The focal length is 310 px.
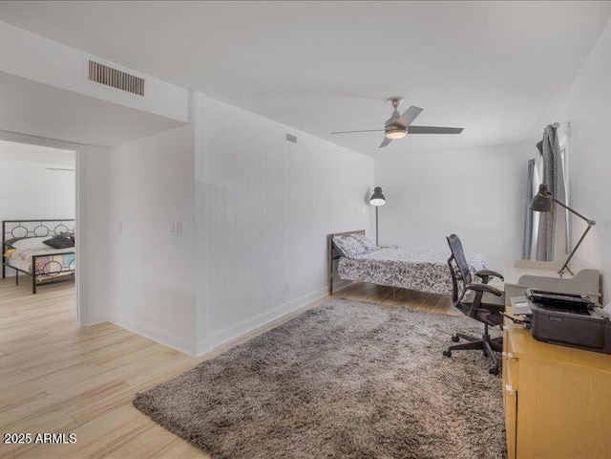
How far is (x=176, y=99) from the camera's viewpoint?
2.66 m

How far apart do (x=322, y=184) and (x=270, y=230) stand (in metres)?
1.37

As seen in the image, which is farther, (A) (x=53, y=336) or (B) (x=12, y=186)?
(B) (x=12, y=186)

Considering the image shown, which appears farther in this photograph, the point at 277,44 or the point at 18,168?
the point at 18,168

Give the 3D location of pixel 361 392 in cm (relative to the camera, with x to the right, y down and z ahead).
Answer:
(39, 114, 215)

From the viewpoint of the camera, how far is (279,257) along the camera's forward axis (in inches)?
148

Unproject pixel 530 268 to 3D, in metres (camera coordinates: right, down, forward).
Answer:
(2.17, 0.37, 2.96)

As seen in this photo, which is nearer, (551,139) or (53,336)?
(551,139)

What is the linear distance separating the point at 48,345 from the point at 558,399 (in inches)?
157

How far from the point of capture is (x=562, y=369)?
127 cm

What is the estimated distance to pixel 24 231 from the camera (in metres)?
6.17

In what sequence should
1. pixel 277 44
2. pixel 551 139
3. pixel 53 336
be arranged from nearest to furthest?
pixel 277 44 → pixel 551 139 → pixel 53 336

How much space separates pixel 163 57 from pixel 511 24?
2.25 metres

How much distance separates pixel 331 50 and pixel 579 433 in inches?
94.5

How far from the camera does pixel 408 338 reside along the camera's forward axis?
3049mm

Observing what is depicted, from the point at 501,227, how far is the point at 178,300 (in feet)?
16.6

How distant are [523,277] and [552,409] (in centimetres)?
116

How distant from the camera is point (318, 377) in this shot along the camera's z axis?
2354mm

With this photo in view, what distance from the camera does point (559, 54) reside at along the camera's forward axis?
2148mm

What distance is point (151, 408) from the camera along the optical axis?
6.55 feet

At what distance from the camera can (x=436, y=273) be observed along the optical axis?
399 centimetres

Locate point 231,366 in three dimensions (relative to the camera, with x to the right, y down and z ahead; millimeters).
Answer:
(-604, 1117, 2508)

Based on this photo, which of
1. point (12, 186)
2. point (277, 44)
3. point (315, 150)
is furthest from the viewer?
point (12, 186)
